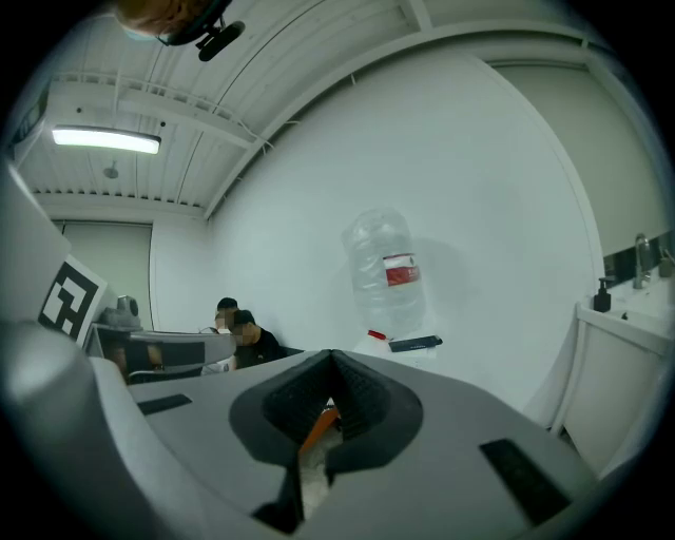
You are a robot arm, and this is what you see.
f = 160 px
How far off is the point at (355, 339) from whoever took this picture? Estimated at 88.0 cm.
How distant is the point at (340, 335) from the point at (317, 310)? Roughly 22.1 cm.
i need the depth for the point at (317, 310) I'd estimate 104.0 cm.
